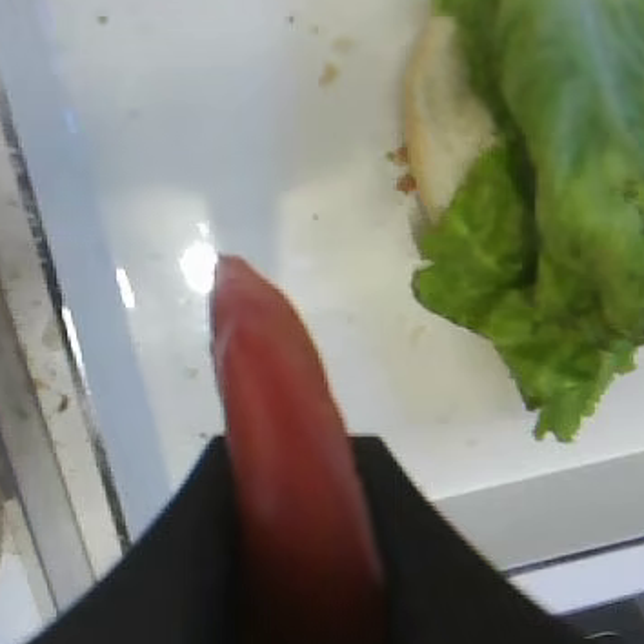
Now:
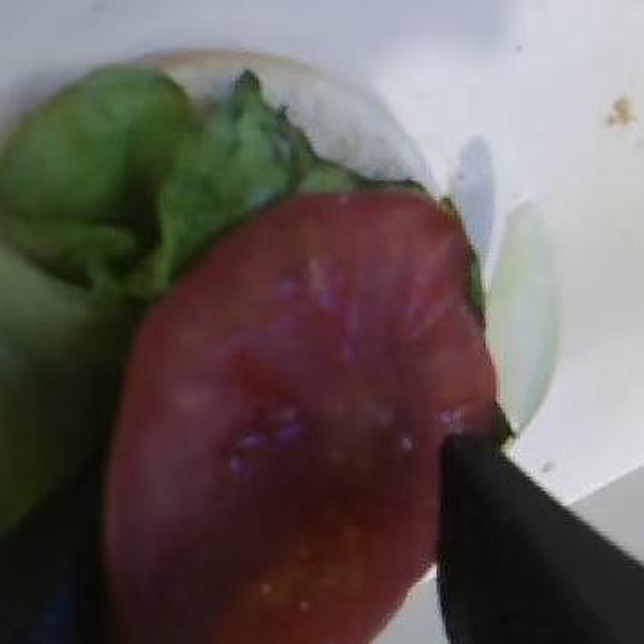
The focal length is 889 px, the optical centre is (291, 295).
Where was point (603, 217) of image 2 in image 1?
out of view
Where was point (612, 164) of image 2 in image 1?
out of view
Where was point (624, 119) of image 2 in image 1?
out of view
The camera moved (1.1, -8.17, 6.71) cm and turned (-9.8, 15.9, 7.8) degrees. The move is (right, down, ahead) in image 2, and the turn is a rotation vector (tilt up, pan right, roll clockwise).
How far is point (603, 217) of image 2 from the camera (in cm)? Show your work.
Match in image 1: out of view, so can't triangulate
Depth ≈ 18.0 cm
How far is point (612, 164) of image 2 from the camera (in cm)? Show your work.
Match in image 1: out of view, so can't triangulate
Depth ≈ 17.4 cm
